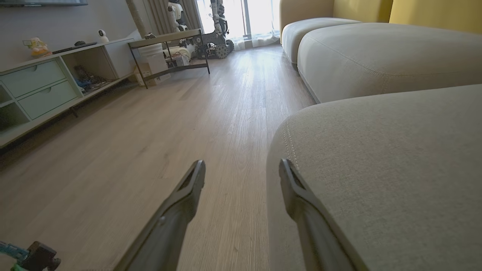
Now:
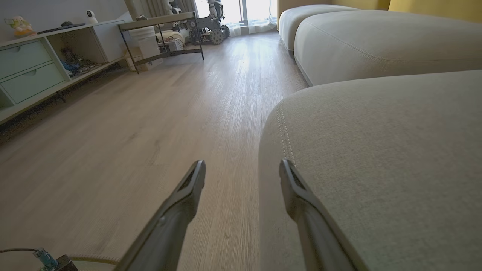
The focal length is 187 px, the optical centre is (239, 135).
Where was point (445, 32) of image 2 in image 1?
[445, 46]
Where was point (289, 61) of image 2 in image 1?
[292, 73]
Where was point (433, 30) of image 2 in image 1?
[433, 44]
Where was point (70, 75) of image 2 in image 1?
[83, 91]
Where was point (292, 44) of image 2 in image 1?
[295, 57]
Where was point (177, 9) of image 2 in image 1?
[184, 26]
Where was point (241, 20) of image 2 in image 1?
[244, 34]
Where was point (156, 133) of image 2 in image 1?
[165, 147]
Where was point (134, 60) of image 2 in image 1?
[143, 76]
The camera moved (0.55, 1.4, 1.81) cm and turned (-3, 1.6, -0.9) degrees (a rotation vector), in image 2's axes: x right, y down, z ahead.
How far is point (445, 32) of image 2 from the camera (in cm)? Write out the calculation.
In image 1: (445, 46)
Lens distortion: too large to triangulate
Depth ≈ 45.2 cm
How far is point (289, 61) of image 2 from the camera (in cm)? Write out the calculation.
In image 1: (292, 73)
Lens distortion: small
Without the rotation = (292, 73) rotated by (3, -1.6, 0.9) degrees = (288, 63)
Shift in y = 63 - 61 = 2 px, too small to triangulate
Depth ≈ 158.6 cm
